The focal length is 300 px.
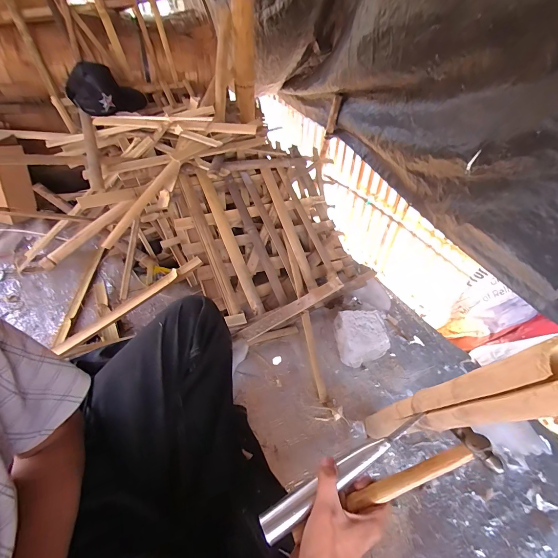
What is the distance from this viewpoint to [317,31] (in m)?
1.586

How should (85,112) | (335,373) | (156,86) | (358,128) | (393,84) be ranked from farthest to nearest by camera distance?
(358,128) > (393,84) > (156,86) > (85,112) > (335,373)

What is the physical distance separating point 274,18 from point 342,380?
71.57 inches

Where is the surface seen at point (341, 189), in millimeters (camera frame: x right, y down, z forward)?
(439, -626, 2087)

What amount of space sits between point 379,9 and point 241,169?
929 mm

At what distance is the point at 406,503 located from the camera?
1.818 feet

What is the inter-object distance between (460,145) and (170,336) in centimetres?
114.6

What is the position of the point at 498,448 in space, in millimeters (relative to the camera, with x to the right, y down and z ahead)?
(475, 368, 647)

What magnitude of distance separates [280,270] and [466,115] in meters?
0.922

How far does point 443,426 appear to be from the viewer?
36.8 centimetres

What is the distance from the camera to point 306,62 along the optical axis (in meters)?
1.810

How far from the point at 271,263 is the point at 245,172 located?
1.009 feet

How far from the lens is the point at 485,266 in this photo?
1155 millimetres

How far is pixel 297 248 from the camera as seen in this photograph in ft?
2.983

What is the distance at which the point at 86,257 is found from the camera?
968 mm

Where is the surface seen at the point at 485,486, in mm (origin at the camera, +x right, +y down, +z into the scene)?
(408, 410, 590)

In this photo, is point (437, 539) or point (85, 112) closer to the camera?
point (437, 539)

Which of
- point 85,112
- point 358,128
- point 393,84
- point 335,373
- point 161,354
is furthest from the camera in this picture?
point 358,128

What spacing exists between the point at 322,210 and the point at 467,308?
82.9 centimetres

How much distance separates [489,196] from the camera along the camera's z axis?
1082 millimetres

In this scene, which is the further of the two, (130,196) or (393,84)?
(393,84)

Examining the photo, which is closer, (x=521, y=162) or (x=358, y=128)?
(x=521, y=162)

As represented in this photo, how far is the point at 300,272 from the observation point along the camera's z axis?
2.909 feet
